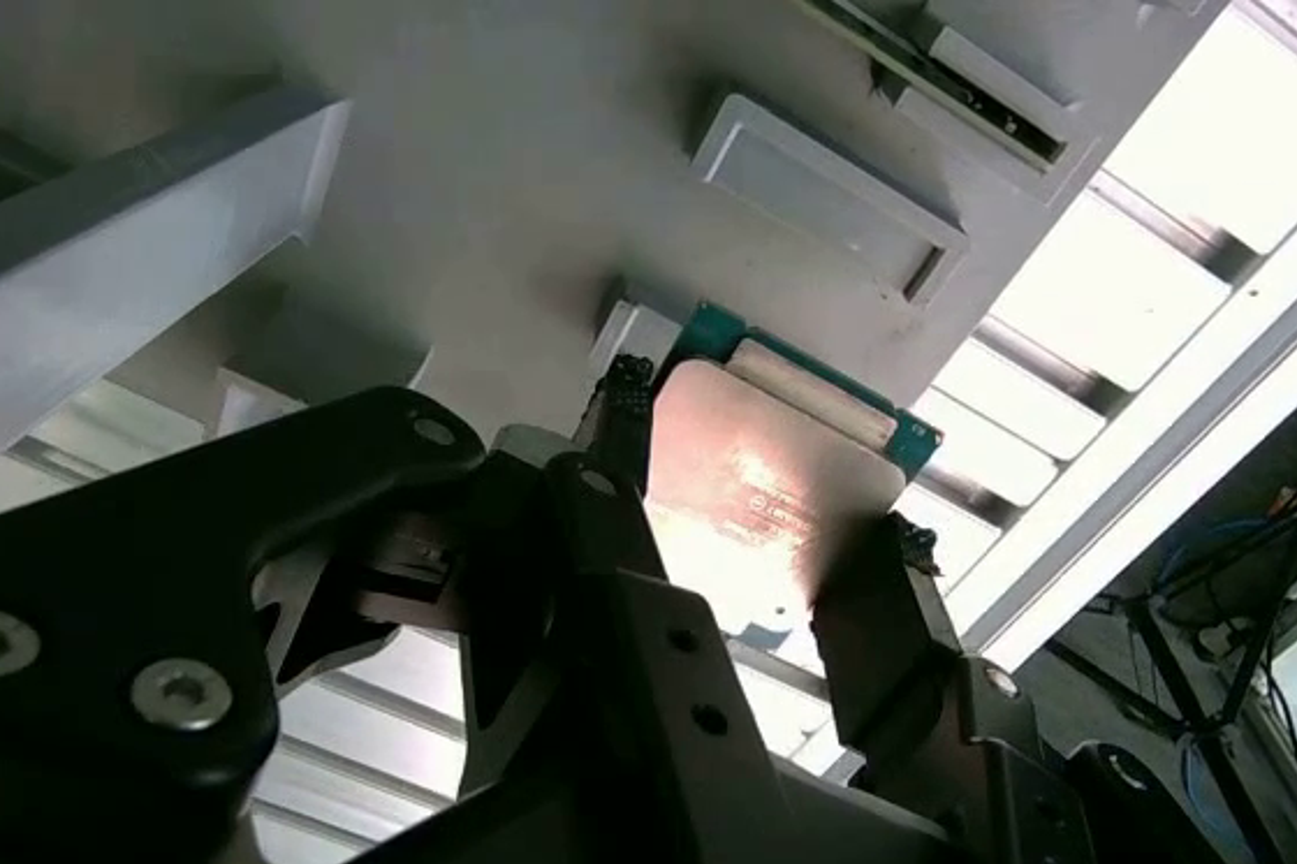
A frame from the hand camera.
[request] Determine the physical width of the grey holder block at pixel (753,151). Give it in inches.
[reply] Maybe 0.6 in.
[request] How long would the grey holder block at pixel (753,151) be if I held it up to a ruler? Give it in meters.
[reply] Roughly 0.057 m.
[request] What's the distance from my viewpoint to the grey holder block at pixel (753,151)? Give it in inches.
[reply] Approximately 7.1 in.
